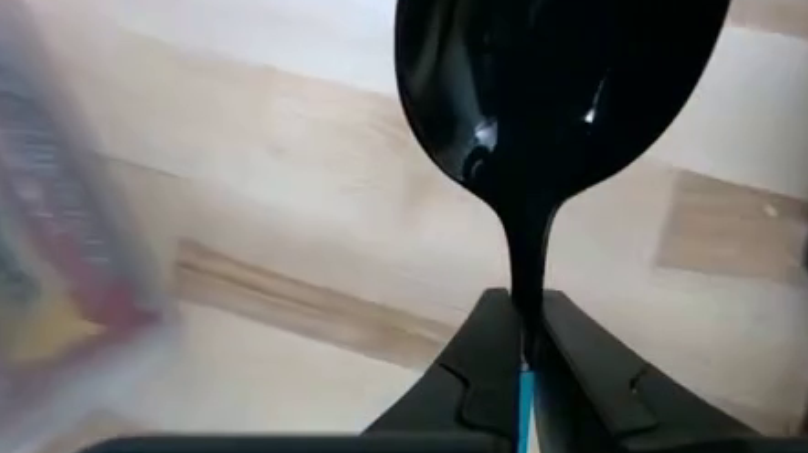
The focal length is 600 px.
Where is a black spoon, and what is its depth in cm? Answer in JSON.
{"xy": [569, 46], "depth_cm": 9.1}
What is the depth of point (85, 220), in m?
0.196
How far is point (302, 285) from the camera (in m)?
0.208
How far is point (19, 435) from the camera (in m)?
0.149
